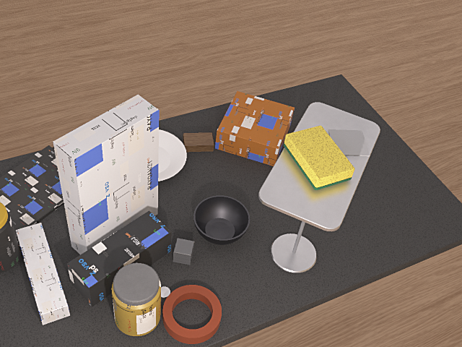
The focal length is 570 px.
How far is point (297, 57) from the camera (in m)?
3.135
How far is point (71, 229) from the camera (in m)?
1.106
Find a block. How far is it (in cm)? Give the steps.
Position in the image: (198, 142)
Edges: (183, 142), (213, 141)
Apparent size = √((213 − 183)² + (142 − 141)²) = 30 px
Actual size ≈ 7.1 cm
Depth = focal length × actual size ÷ apparent size = 570 × 7.1 ÷ 30 = 134.9 cm
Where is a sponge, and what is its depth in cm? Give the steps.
Position in the image: (318, 157)
Edges: (301, 131), (337, 183)
Apparent size = √((337 − 301)² + (183 − 131)²) = 63 px
Actual size ≈ 11.3 cm
Depth = focal length × actual size ÷ apparent size = 570 × 11.3 ÷ 63 = 102.2 cm
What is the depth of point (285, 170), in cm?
96.3
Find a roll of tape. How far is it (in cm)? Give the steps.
Position in the image: (188, 333)
Edges: (162, 314), (221, 314)
Apparent size = 221 − 162 = 59 px
Actual size ≈ 10.8 cm
Depth = focal length × actual size ÷ apparent size = 570 × 10.8 ÷ 59 = 104.3 cm
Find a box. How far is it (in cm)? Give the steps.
Position in the image: (42, 274)
Edges: (29, 277), (56, 269)
Apparent size = √((56 − 29)² + (277 − 269)²) = 28 px
Actual size ≈ 5.0 cm
Depth = focal length × actual size ÷ apparent size = 570 × 5.0 ÷ 28 = 101.8 cm
